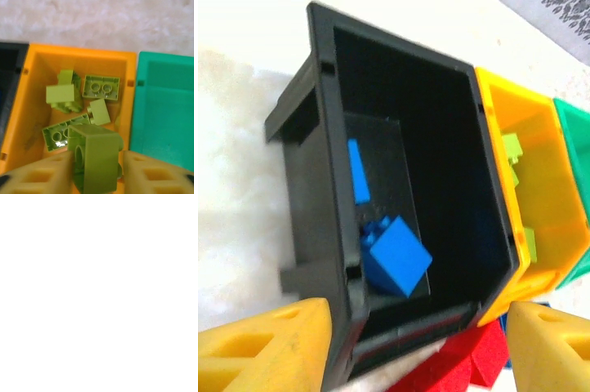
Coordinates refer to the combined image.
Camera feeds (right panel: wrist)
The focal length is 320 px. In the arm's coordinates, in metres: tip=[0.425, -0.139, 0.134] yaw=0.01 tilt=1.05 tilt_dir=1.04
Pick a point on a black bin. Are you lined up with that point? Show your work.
Black bin: pixel (324, 122)
Going straight down, the gripper lands at: (356, 317)
Gap right in the image ≈ -0.021 m
Gap up in the image ≈ 0.075 m
Image right, in the arm's axes = (cos(yaw), sin(yaw)) = (cos(0.01), sin(0.01)) = (1.000, 0.010)
Image up, in the arm's axes = (-sin(yaw), cos(yaw)) = (-0.010, 1.000)
Move = gap right × image right + gap up × image up = -0.021 × (1.000, 0.010) + 0.075 × (-0.010, 1.000) = (-0.022, 0.075) m
Goal = tip + move = (0.425, -0.139) + (-0.022, 0.075) = (0.403, -0.064) m
Distance to move = √((-0.022)² + 0.075²) = 0.078 m
Lined up (within 0.02 m)? 0.078 ≥ 0.02, so no
